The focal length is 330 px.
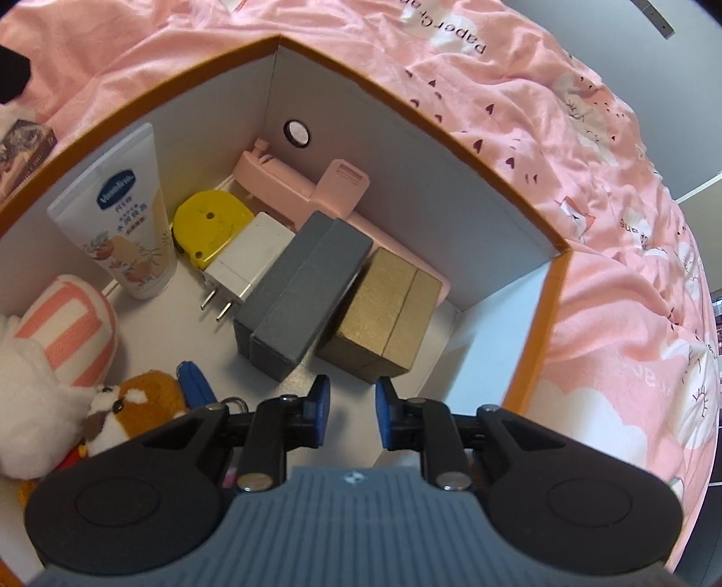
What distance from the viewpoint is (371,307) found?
16.8 cm

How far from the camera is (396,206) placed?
0.212 metres

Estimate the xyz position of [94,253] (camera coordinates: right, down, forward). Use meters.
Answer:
(-0.122, -0.023, 0.122)

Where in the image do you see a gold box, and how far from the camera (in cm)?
[384, 312], 16.9 cm

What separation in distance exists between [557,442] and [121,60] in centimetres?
38.5

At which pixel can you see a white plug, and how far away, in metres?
(248, 262), 0.188 metres

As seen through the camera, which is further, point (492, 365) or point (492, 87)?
point (492, 87)

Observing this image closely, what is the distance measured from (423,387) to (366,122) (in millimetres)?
175

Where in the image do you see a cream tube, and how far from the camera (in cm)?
(122, 212), 12.3 cm

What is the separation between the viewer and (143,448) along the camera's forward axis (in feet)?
0.190

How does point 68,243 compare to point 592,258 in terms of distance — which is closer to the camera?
point 68,243

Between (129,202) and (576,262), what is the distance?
1.082 ft

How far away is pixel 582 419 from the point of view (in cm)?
15.9

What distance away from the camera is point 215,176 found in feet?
0.719

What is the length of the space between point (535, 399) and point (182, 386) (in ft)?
0.642

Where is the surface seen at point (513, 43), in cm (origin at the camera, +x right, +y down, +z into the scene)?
(26.2, -42.9, 39.1)

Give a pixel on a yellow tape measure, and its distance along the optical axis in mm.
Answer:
(210, 228), 201 mm

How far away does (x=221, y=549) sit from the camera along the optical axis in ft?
0.122

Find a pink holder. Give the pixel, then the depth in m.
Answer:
(293, 190), 0.210 m

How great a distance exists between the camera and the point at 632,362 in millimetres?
188

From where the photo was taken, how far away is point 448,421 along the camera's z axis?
0.268 ft

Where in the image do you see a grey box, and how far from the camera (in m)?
(303, 294), 0.150 m
